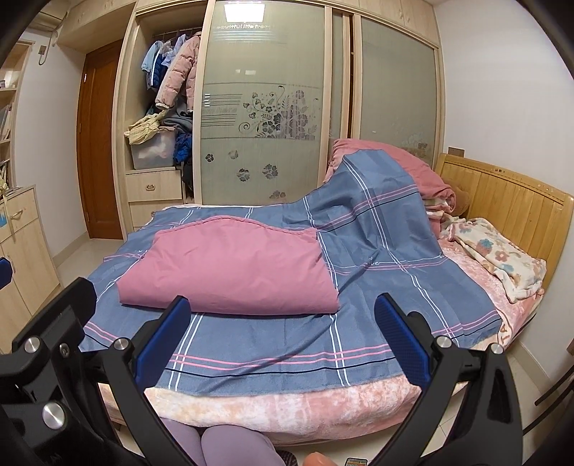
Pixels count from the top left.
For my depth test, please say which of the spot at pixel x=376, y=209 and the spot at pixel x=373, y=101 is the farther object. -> the spot at pixel x=373, y=101
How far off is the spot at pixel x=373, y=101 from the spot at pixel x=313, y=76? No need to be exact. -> approx. 18 inches
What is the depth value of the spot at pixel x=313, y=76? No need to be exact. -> approx. 43 inches
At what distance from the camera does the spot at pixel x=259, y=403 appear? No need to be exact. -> approx. 11 inches
